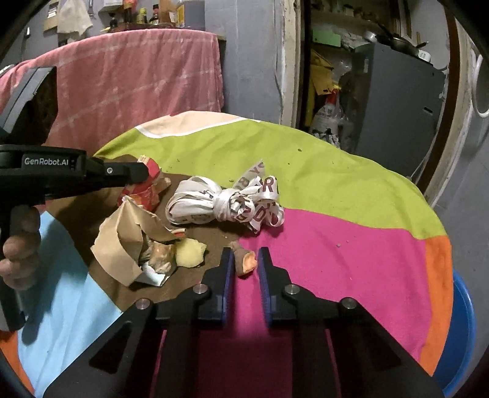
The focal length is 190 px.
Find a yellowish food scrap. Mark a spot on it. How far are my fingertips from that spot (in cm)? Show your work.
Where the fingertips would meet: pixel (244, 255), depth ≈ 12.9 cm
Yellowish food scrap: pixel (189, 253), depth ≈ 12.1 cm
Forward = object depth − fingertip depth = 12.1 − 12.9 = -0.8 cm
Right of the fingertips ≈ -3.7 cm
Down from the fingertips ≈ -0.3 cm
Straight-line distance = √(forward² + right² + down²) = √((-0.8)² + (-3.7)² + (-0.3)²) = 3.8 cm
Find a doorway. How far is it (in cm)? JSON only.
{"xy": [367, 76], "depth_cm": 63.4}
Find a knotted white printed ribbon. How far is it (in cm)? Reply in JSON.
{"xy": [226, 202], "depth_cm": 13.0}
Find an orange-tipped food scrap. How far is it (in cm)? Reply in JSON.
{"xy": [244, 260], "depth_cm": 11.4}
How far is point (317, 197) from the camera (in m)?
0.167
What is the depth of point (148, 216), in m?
0.110
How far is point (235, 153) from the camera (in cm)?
23.4
